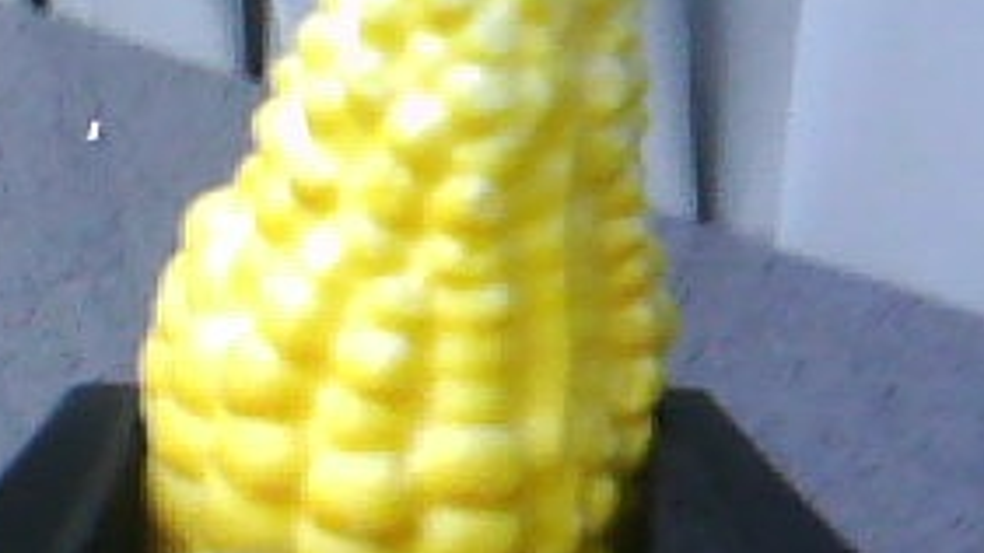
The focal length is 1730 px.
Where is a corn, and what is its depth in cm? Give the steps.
Pixel: (414, 320)
Opposite edges: (143, 369), (657, 391)
Size in pixels = √((657 - 143)² + (391 - 369)²) = 514 px
Real size ≈ 3.2 cm
Distance = focal length × real size / size in pixels = 1730 × 3.2 / 514 = 10.8 cm
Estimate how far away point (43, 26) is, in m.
0.793
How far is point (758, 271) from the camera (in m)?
0.614
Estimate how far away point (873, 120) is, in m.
0.571
